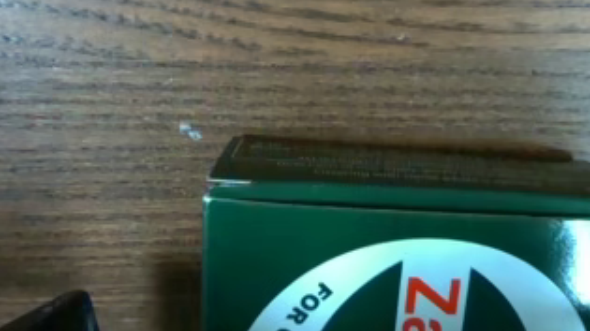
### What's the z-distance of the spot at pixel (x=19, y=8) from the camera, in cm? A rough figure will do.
roughly 10 cm

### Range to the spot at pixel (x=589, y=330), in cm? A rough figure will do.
roughly 9 cm

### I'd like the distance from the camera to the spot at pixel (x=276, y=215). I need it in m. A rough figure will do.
roughly 0.08 m

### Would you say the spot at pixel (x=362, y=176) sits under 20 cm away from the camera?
yes

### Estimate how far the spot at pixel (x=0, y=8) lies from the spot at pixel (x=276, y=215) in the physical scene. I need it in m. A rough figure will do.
roughly 0.06 m

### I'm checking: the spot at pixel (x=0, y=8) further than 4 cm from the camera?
yes

